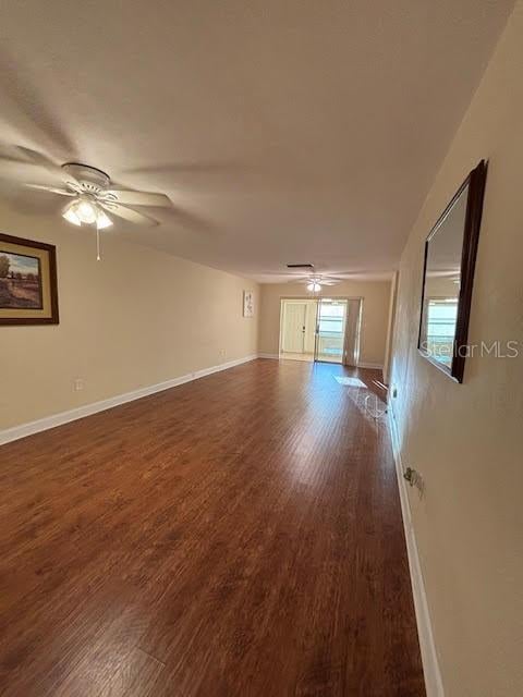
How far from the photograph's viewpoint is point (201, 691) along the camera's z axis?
3.36 feet

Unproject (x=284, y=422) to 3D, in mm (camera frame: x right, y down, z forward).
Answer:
(293, 919, 3607)

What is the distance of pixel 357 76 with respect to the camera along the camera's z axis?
3.63 feet

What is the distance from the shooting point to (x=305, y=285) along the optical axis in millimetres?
7676

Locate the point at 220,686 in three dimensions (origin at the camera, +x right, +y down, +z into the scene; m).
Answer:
(-0.15, 1.22, 1.04)

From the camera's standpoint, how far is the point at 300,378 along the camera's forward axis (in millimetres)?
5992

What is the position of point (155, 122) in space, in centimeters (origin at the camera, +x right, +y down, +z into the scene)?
(-52, -110, 140)

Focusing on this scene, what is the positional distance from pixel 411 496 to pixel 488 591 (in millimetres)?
1259

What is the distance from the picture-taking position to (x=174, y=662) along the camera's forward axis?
3.63ft

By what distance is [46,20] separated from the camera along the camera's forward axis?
937mm

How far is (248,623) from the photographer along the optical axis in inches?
49.4

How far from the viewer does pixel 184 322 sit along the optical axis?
5238 millimetres

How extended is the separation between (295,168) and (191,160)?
25.4 inches

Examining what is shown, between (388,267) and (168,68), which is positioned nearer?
(168,68)

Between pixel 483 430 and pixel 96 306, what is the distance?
3953 mm

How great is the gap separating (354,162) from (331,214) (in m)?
0.88

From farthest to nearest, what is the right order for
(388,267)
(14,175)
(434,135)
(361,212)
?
(388,267)
(361,212)
(14,175)
(434,135)

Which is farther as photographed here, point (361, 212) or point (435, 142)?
point (361, 212)

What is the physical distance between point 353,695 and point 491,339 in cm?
132

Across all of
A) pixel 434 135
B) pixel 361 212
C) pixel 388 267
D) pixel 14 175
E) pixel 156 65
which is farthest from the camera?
pixel 388 267

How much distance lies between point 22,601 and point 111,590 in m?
0.37

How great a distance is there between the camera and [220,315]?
6332 mm

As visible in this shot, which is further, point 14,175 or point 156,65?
point 14,175
